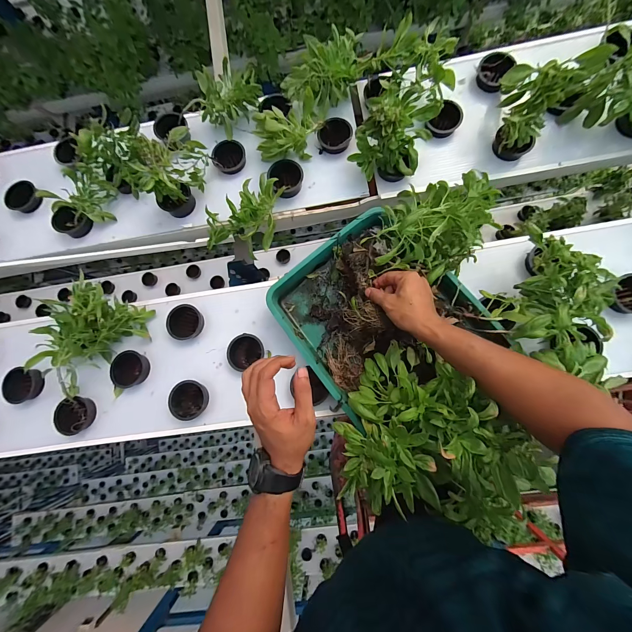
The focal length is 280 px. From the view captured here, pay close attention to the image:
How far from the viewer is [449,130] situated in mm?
615

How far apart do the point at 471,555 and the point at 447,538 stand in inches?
2.11

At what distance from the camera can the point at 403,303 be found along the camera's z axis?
1.345ft

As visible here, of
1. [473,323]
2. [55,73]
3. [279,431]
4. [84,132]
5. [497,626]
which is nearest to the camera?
[497,626]

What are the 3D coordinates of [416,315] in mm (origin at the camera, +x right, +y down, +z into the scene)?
(142, 0, 398)

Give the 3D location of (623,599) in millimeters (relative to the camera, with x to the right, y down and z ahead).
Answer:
(159, 146, 145)

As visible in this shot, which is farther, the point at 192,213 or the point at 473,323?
the point at 192,213

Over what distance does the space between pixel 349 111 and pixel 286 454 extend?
0.714 metres

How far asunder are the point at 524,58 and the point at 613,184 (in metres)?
1.170

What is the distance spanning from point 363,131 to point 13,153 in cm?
83.8

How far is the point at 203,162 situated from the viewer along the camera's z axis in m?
0.608

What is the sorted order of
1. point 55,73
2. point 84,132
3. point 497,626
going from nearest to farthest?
point 497,626 → point 84,132 → point 55,73

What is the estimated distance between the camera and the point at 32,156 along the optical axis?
69.0cm

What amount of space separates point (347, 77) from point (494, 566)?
31.68 inches

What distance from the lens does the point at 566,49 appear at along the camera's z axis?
0.611m

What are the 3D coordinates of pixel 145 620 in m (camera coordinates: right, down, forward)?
(-1.121, 2.005, 1.855)

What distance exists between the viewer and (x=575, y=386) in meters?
0.292

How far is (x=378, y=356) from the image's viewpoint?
0.481m

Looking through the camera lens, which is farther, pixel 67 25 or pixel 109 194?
pixel 67 25

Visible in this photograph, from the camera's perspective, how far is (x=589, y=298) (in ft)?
1.461

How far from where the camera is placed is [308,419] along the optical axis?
0.339 metres

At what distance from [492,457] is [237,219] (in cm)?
59.0

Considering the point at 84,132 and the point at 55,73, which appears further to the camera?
the point at 55,73
